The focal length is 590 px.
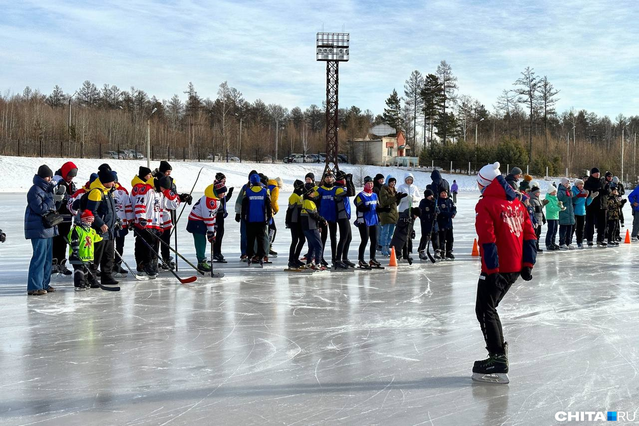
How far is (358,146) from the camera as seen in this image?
2746 inches

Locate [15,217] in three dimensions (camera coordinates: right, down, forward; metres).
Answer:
(-9.93, 0.15, 19.27)

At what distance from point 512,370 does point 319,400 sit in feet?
5.96

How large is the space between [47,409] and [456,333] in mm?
4002

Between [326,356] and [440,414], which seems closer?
[440,414]

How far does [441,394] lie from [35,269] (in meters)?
6.09

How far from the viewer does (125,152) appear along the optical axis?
6106cm

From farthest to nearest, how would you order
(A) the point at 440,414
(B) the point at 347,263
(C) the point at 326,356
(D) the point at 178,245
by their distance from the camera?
1. (D) the point at 178,245
2. (B) the point at 347,263
3. (C) the point at 326,356
4. (A) the point at 440,414

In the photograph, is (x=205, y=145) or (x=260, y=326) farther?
(x=205, y=145)

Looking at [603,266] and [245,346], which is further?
[603,266]

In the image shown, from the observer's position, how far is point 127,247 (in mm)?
13141

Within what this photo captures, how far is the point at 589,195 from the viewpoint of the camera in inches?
579

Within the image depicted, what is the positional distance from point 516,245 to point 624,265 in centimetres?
827

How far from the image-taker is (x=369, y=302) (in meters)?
7.92

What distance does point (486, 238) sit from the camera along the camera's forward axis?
15.5 feet

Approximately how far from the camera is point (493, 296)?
4812 mm

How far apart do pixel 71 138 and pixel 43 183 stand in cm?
5855

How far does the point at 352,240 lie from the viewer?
579 inches

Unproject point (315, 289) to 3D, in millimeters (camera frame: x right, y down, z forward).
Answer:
(-56, 1152, 8844)

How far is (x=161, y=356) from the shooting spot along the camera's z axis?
5457 mm

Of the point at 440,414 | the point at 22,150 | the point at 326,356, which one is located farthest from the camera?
the point at 22,150

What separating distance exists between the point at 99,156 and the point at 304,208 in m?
54.0

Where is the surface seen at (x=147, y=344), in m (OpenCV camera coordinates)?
(-1.71, 1.30, 5.85)
